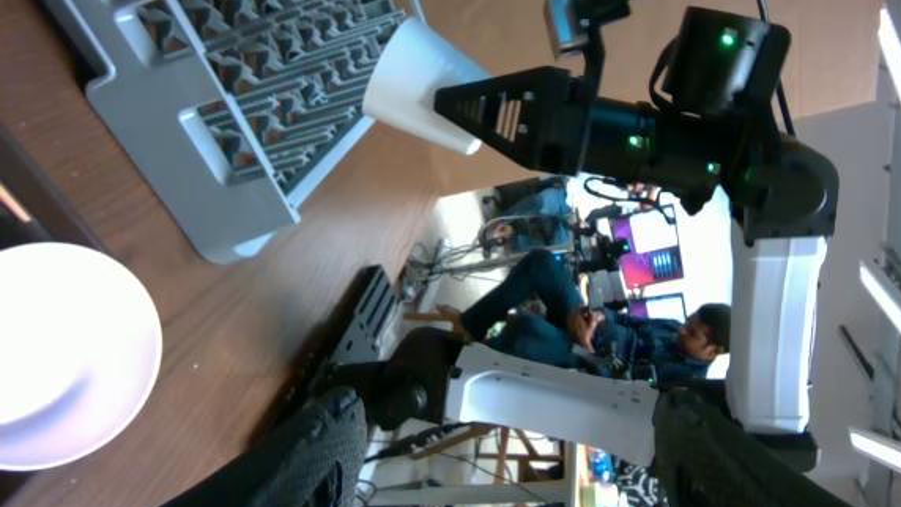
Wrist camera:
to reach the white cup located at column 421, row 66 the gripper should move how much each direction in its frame Left: 5.7 cm; up: 2.3 cm; forward: 28.1 cm.
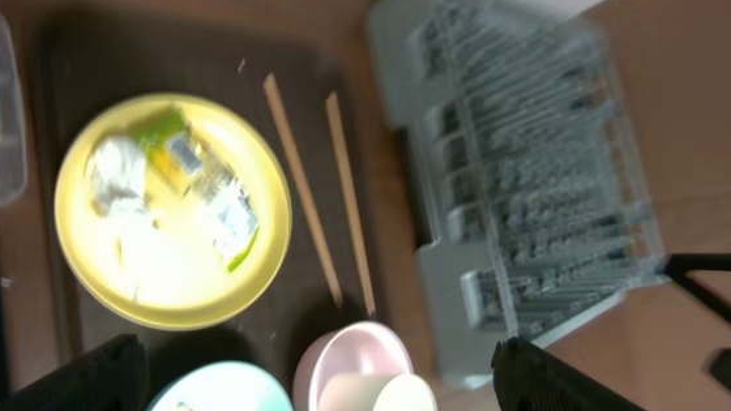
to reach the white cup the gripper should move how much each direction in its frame Right: 4.4 cm; down: 20.9 cm; forward: 15.5 cm.
